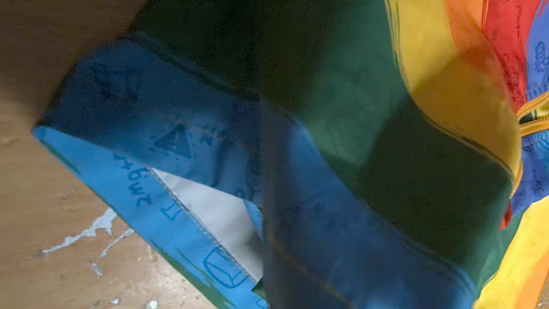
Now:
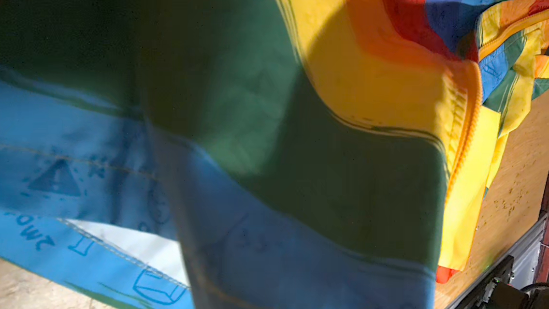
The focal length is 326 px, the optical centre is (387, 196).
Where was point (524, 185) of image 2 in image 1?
out of view
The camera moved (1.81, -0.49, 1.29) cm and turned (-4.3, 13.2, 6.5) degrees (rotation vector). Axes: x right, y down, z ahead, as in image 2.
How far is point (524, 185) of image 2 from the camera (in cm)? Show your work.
In image 1: out of view, so can't triangulate
Estimated depth ≈ 59.9 cm
